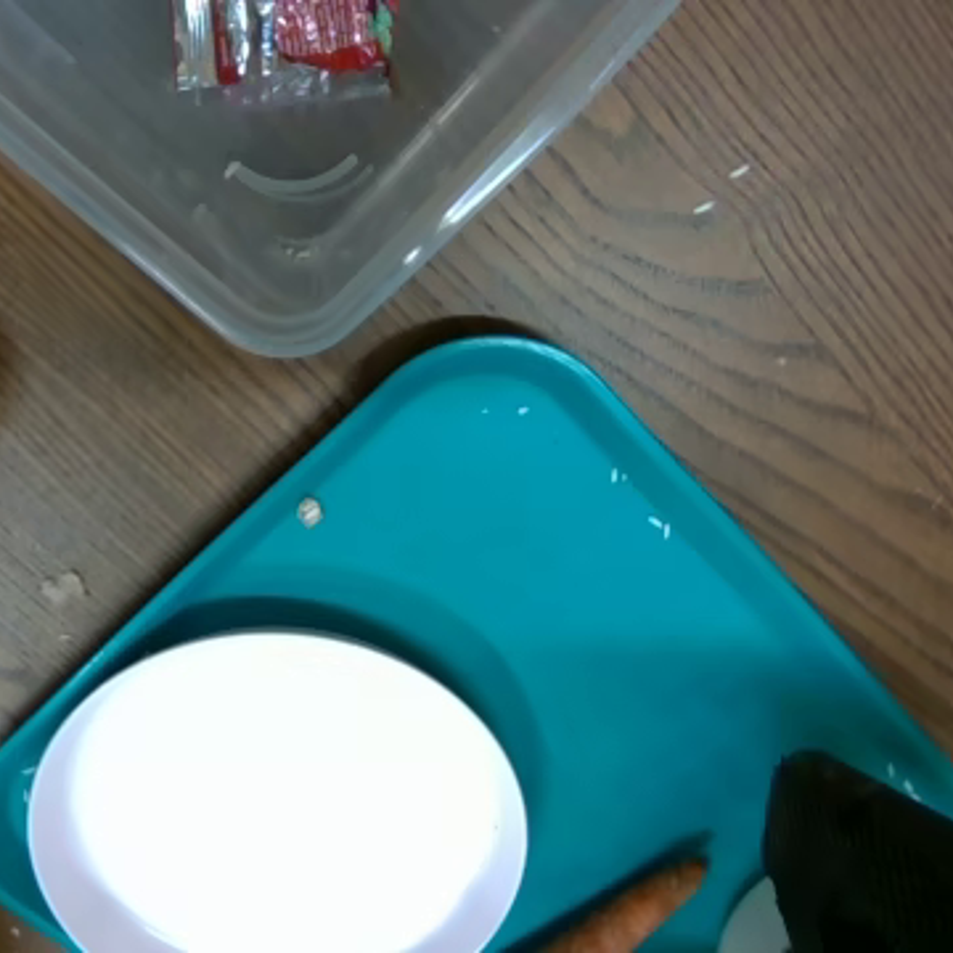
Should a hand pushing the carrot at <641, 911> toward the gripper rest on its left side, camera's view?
no

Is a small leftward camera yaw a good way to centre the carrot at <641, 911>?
no

